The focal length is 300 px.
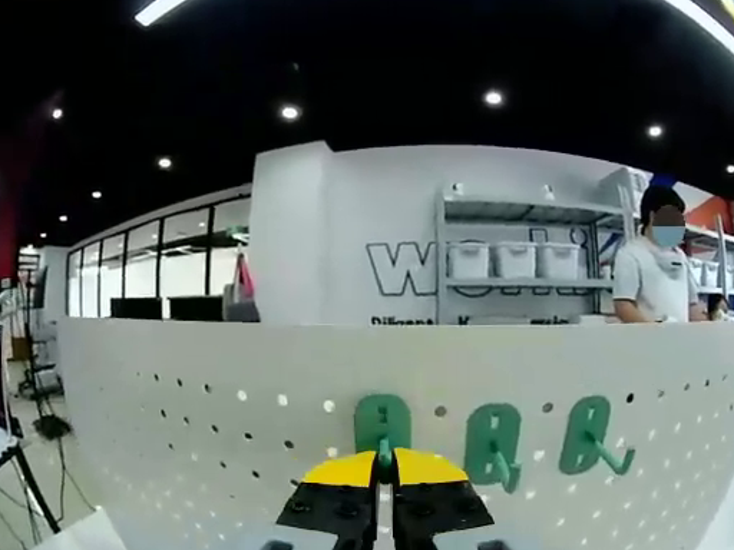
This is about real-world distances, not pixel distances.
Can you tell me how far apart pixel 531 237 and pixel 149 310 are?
3542 mm

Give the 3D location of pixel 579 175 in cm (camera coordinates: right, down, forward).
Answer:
(205.6, -105.6, 234.1)

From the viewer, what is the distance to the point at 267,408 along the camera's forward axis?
14.0cm

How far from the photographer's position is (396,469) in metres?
0.090

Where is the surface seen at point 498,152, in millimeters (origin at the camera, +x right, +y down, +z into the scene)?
(1212, -1197, 2527)

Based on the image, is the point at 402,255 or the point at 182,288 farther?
the point at 182,288

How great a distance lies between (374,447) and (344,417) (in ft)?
0.067

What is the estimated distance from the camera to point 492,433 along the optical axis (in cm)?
11.6

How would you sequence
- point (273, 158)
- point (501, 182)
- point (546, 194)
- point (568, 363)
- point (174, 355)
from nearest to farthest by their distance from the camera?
point (568, 363) → point (174, 355) → point (546, 194) → point (501, 182) → point (273, 158)

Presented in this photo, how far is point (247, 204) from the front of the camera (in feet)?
11.451

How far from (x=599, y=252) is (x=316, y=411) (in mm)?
3033

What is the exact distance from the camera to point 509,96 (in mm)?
2221

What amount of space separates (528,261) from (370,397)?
2.052m

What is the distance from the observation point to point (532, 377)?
11.5 cm

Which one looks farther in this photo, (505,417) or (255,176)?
(255,176)

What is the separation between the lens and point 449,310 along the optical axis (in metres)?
2.410

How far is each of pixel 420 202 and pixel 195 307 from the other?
2845 mm

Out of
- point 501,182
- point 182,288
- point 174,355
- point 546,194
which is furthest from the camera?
point 182,288

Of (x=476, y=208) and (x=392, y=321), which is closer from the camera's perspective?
(x=476, y=208)

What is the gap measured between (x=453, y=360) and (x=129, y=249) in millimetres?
5624

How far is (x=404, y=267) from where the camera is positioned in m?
2.574

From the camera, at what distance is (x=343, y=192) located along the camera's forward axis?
2.756m

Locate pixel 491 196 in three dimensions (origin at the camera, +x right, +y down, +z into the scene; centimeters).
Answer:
(83.5, -55.3, 191.1)
